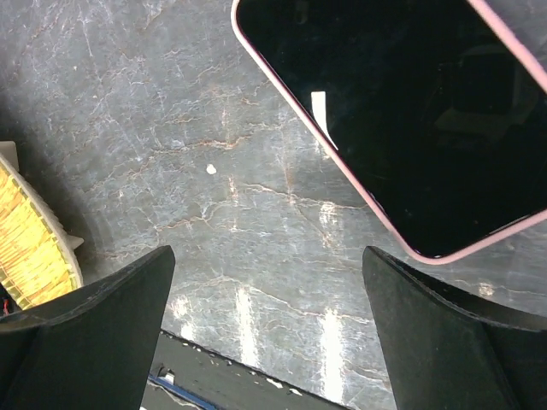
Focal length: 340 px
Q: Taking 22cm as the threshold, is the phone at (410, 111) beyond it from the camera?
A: Nope
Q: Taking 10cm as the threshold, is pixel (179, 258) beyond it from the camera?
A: Yep
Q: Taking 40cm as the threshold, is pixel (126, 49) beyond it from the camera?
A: Nope
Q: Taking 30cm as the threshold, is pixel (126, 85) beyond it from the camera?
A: Nope
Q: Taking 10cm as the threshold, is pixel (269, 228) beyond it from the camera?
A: Yep
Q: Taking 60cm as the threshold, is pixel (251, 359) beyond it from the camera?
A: Nope
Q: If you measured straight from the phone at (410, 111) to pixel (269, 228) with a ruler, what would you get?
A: 10.1cm
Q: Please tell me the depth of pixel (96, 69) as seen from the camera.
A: 23.0cm
